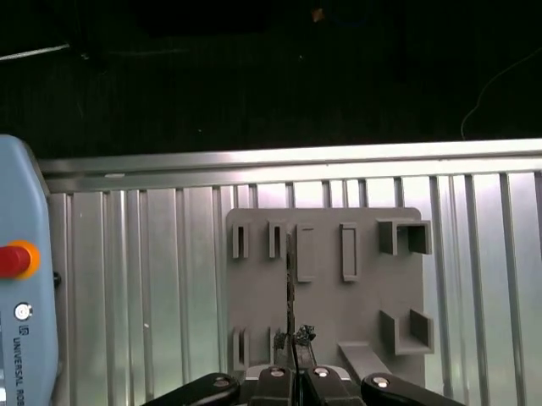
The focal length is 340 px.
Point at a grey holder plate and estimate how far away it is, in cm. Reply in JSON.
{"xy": [358, 255], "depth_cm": 34.1}
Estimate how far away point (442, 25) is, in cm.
119.5
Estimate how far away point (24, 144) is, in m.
0.33
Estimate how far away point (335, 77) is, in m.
1.17
